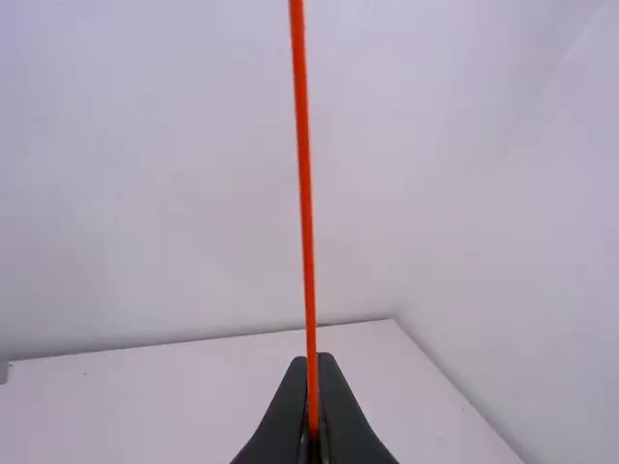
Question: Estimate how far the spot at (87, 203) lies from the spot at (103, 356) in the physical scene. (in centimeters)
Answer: Looks like 22.9 cm.

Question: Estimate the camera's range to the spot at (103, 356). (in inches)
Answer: Depth: 20.4 in.

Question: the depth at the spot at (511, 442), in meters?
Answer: Approximately 0.742 m.

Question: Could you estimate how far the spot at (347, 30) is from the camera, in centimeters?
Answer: Depth: 46.5 cm.

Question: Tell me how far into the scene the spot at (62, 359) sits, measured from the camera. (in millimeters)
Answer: It's about 487 mm away.

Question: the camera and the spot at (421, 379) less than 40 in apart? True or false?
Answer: True.

